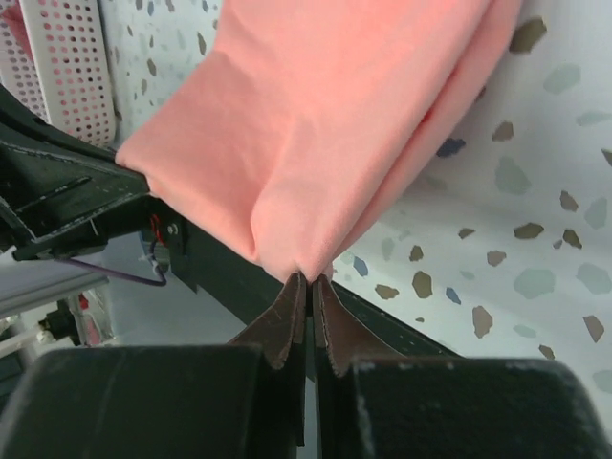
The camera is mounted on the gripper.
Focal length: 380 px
**Depth check: which is nearer the camera, the spot at column 247, row 238 or the spot at column 178, row 19?**
the spot at column 247, row 238

**What's the depth to the spot at column 516, row 98?**
7 inches

**What's the distance from my viewpoint to the spot at column 461, row 71?**
6 inches

